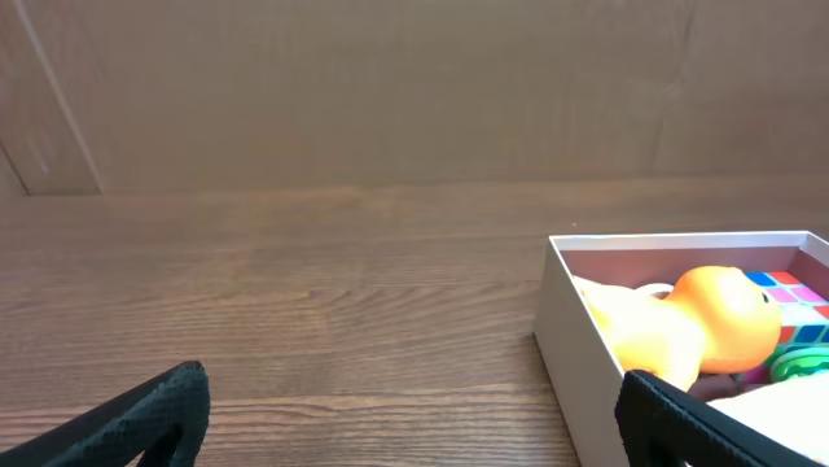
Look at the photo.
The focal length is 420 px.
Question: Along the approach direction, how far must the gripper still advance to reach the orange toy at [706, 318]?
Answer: 14 cm

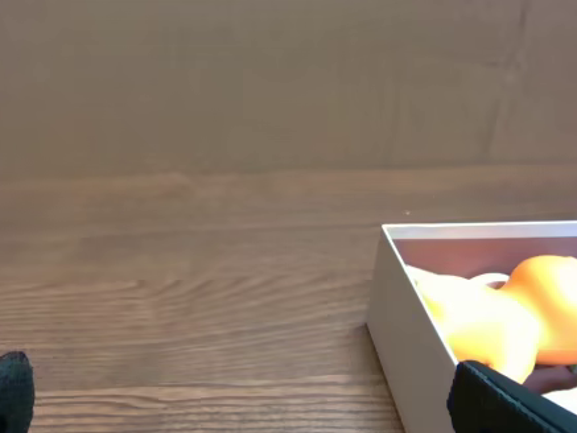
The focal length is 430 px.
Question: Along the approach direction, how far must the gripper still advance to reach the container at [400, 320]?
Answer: 14 cm

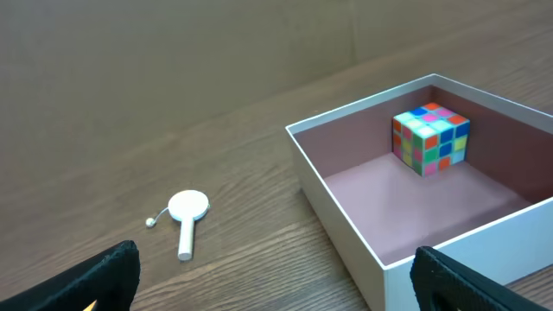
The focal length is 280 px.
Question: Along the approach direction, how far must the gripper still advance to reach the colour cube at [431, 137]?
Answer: 20 cm

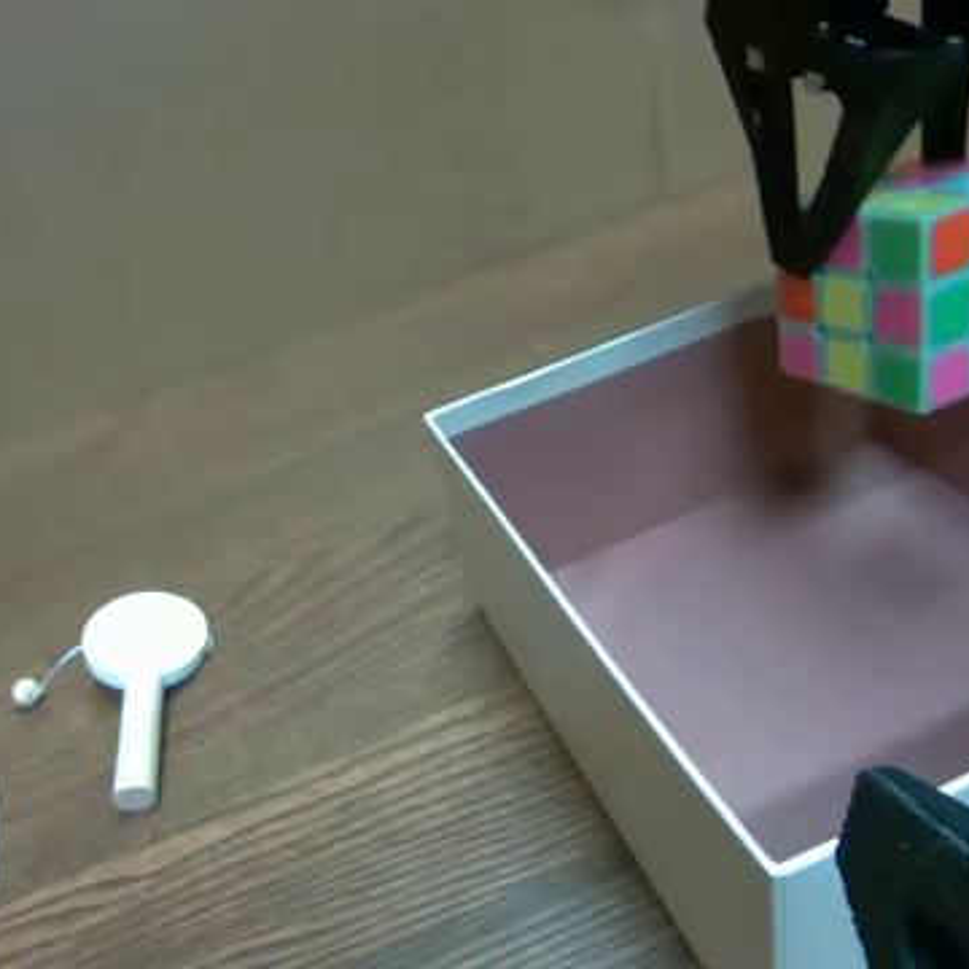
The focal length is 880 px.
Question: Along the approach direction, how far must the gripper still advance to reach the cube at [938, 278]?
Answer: 16 cm

